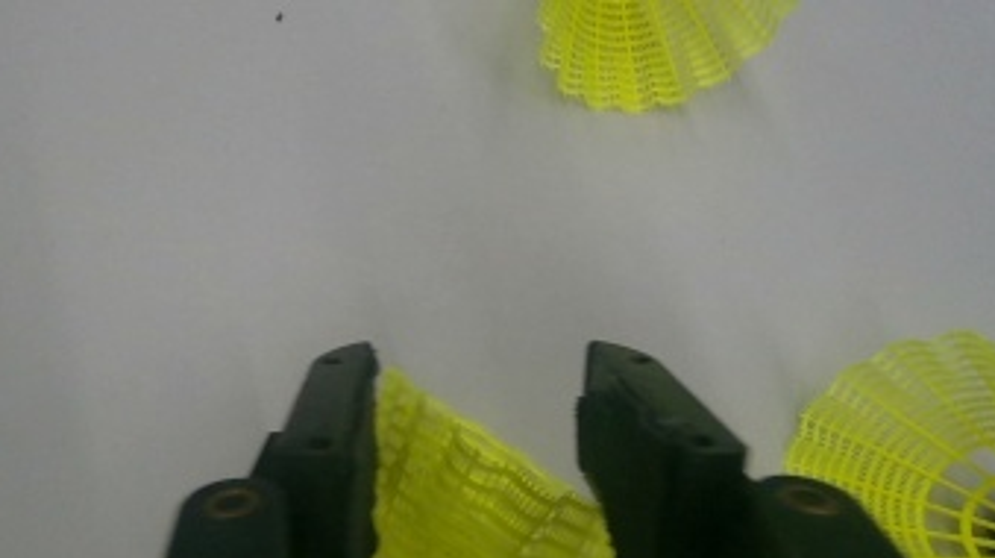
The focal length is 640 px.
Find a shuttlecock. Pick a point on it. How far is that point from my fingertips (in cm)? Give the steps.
Where the fingertips would meet: at (474, 389), depth ≈ 11.2 cm
Shuttlecock: at (635, 51), depth ≈ 18.2 cm
Forward = object depth − fingertip depth = 18.2 − 11.2 = 7.0 cm
Right of the fingertips ≈ 5.2 cm
Down from the fingertips ≈ -9.3 cm
Total distance = √(forward² + right² + down²) = √(7.0² + 5.2² + (-9.3)²) = 12.7 cm
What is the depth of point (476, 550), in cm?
12.5
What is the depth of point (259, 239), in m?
0.155
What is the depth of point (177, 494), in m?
0.137
